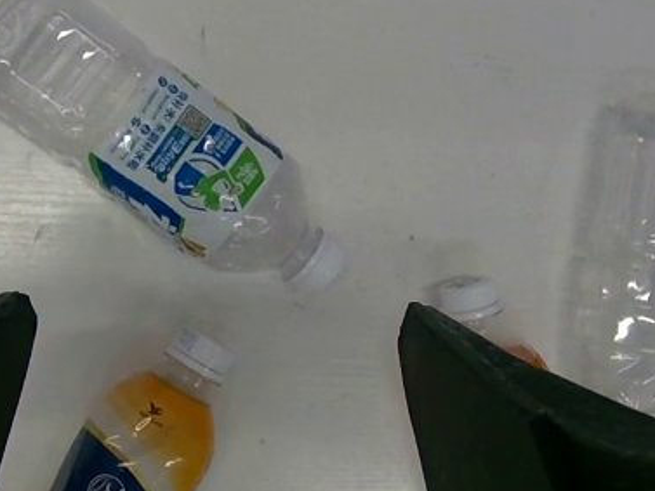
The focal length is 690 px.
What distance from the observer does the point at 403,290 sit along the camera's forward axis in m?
0.398

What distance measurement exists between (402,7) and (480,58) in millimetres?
56

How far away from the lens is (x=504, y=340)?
42.0 centimetres

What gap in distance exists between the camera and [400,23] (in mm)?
394

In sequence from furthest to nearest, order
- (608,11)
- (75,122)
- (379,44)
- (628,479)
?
(608,11) → (379,44) → (75,122) → (628,479)

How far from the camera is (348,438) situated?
0.389m

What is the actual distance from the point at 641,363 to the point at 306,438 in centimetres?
22.1

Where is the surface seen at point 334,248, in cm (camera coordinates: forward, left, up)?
(33.8, -0.3, -0.2)

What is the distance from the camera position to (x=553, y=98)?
1.405ft

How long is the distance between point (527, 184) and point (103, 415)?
10.85 inches

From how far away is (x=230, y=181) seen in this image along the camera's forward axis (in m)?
0.296

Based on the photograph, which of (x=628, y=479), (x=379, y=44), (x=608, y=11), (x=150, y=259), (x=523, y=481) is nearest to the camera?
(x=628, y=479)

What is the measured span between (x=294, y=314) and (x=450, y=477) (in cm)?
25.8

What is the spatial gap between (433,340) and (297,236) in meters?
0.199

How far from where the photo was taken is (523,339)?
424 millimetres

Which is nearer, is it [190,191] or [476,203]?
[190,191]

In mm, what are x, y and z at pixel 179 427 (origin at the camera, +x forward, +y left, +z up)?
(304, 67, -82)

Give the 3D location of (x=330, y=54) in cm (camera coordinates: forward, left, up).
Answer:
(38.0, -0.1, 10.6)

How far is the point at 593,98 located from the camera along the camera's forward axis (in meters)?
0.438

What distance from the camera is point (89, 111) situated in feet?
0.914

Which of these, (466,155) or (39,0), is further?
(466,155)

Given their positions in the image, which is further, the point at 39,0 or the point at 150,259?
the point at 150,259

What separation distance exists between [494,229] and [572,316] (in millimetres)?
75
